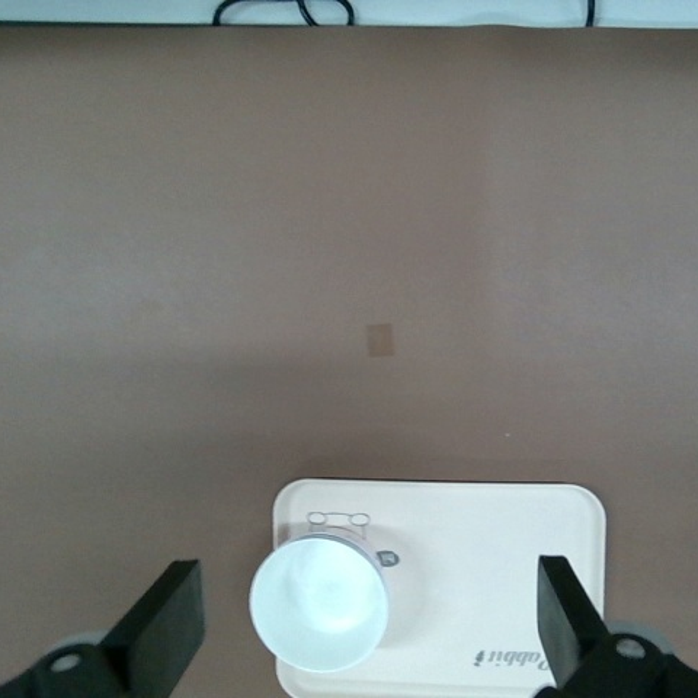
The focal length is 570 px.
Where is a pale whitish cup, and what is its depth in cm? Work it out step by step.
Position in the image: (319, 595)
Opposite edges: (302, 537), (335, 669)
Size in pixels = √((335 - 302)² + (669 - 537)²) = 136 px
Physical size ≈ 11.7 cm
Depth = focal length × physical size / size in pixels = 570 × 11.7 / 136 = 49.0 cm
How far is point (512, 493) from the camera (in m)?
0.520
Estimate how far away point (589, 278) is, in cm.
50.4
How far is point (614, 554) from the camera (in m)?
0.519
